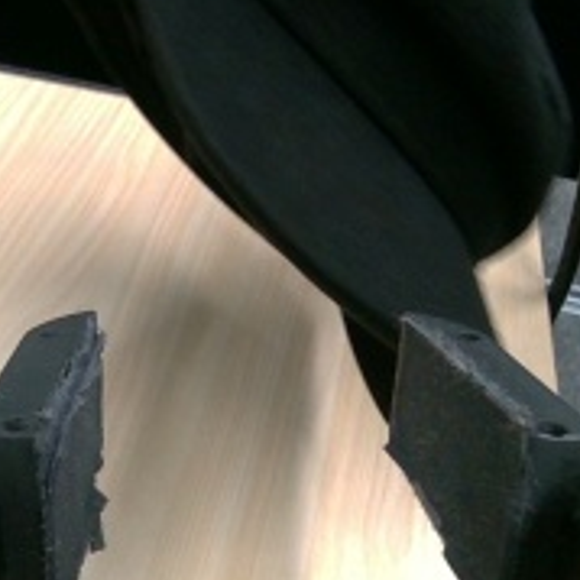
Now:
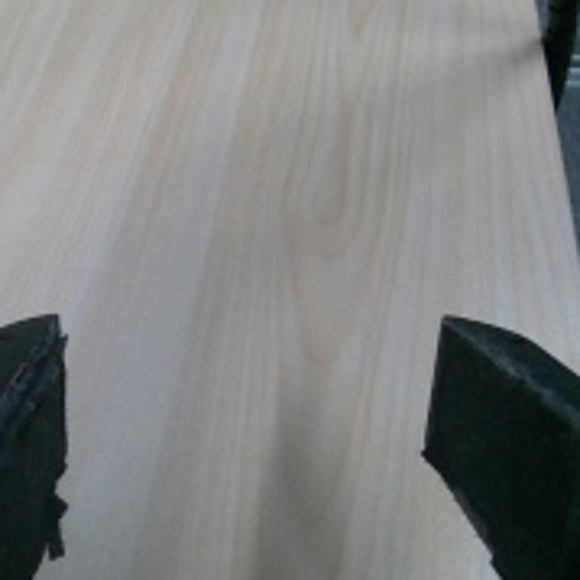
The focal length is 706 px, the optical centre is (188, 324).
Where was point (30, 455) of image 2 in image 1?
on the gripper
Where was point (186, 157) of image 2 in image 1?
[288, 469]
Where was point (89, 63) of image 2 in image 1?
[208, 357]
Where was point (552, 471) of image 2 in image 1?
on the gripper
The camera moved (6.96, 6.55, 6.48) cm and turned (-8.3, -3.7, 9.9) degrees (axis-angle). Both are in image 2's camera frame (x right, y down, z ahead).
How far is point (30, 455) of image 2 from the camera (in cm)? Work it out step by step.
In image 1: it moves with the camera, so can't triangulate
Depth by eye ≈ 8.4 cm
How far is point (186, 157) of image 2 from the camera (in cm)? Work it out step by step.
In image 1: (288, 469)
Lens distortion: small
Without the rotation = (288, 469) rotated by (8.3, 3.7, -9.9) degrees = (347, 343)
Shift in y = 343 - 157 = 186 px
Pixels from centre = 343 - 324 = 19 px
Depth = (focal length × move down - pixels from centre × move ahead) / shift = (706 × 6.55 - 19 × 6.48) / 186 = (4624.3 - 123.12) / 186 = 4501.18 / 186 = 24.2 cm
